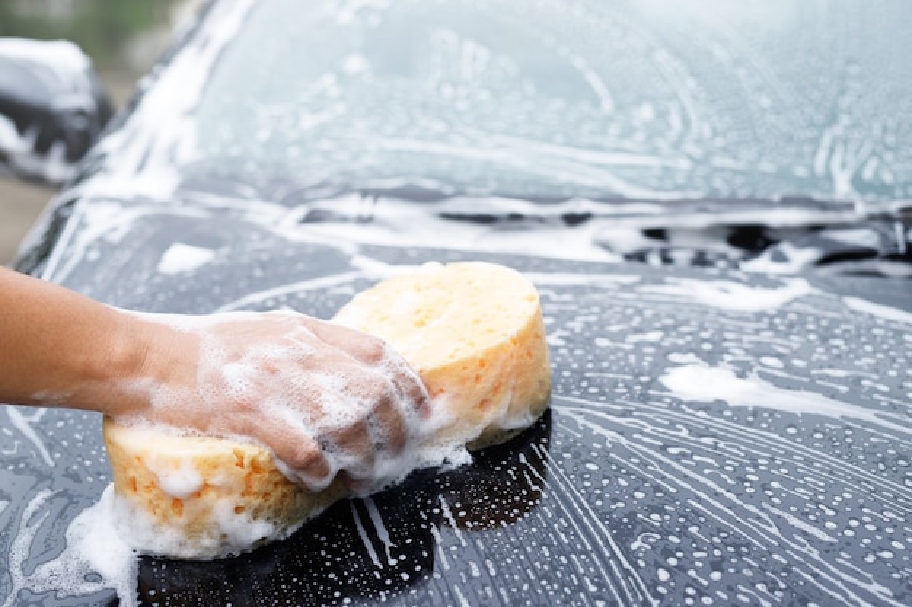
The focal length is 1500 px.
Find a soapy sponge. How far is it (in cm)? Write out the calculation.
Position in the image: (427, 332)
Endpoints: (130, 529), (541, 310)
Span in pixels = sqrt((541 - 130)^2 + (529 - 310)^2) = 466 px
Physical span: about 19.5 cm
Distance = focal length * physical span / span in pixels = 1500 * 19.5 / 466 = 62.8 cm
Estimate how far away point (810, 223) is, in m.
0.777
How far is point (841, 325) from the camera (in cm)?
71.7
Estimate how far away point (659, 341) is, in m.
0.708
